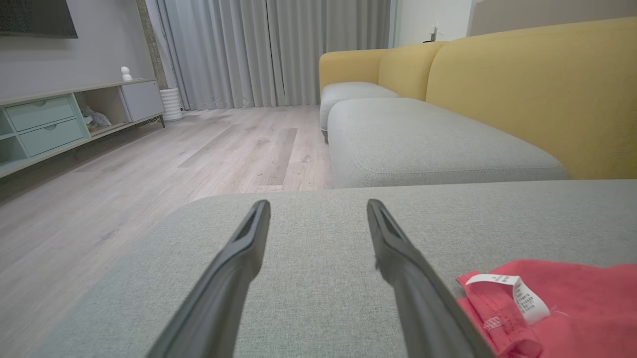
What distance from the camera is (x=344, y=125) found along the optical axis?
991mm

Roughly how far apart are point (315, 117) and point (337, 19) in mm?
1453

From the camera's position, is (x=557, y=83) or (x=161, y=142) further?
(x=161, y=142)

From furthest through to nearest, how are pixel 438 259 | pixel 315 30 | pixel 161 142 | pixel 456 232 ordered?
pixel 315 30 > pixel 161 142 > pixel 456 232 > pixel 438 259

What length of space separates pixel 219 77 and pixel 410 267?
3907mm

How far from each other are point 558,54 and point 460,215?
718 mm

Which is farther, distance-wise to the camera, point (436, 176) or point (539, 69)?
point (539, 69)

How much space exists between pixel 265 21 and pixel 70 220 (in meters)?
3.11

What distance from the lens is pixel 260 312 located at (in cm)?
21.5

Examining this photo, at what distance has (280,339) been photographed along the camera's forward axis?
19.3 centimetres

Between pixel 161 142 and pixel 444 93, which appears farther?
pixel 161 142

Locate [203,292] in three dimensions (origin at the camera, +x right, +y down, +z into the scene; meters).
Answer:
(-0.029, 0.026, 0.060)

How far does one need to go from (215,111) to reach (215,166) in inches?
87.59

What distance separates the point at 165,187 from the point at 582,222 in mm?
1522

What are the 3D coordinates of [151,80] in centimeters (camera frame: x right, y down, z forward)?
(-166.4, -109.2, 236.0)

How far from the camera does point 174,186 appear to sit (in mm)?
1302

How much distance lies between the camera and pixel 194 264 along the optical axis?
279mm

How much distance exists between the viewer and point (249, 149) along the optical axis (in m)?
1.80

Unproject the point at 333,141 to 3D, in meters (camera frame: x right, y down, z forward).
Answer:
(0.070, -0.217, 1.104)

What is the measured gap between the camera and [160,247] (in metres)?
0.32

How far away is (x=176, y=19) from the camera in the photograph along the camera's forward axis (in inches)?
118.91

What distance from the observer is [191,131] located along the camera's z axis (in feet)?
7.77

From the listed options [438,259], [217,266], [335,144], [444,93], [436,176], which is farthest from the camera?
[444,93]
